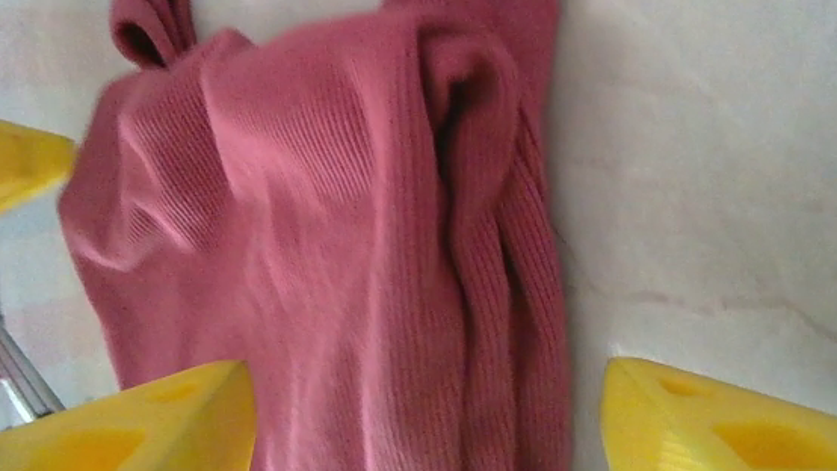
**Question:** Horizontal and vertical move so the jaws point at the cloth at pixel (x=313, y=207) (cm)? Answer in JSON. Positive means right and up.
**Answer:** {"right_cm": -2.5, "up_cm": 0.4}

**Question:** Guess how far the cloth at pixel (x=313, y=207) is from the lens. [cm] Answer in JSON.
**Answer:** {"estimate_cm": 13.6}

